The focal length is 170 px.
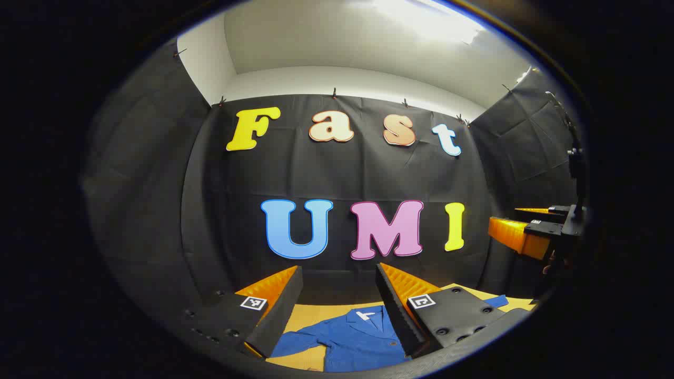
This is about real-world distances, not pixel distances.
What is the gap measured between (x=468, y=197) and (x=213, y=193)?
1.445 m

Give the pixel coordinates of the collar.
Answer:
(366, 315)

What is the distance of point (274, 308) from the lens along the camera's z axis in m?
0.068

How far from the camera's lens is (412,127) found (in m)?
0.919

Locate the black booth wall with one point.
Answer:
(337, 173)

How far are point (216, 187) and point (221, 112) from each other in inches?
22.30

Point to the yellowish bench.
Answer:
(310,316)

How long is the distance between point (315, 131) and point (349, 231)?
0.591m

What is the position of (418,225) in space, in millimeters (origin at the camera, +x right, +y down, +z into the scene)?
(405, 189, 745)

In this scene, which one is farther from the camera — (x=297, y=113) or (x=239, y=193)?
(x=297, y=113)

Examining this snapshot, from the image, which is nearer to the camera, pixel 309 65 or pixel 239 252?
pixel 239 252

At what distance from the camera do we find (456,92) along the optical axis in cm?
173.1

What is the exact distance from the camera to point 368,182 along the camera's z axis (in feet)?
2.575

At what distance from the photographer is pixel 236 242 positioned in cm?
67.9

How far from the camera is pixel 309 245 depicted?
707 millimetres

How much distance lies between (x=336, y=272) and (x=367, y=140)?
0.765 m

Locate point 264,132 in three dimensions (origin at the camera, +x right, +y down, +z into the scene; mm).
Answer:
(-377, -353, 774)

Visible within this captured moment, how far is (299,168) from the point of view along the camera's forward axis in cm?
77.0

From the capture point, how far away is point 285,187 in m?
0.742

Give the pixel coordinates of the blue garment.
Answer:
[350,337]

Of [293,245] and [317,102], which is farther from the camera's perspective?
[317,102]
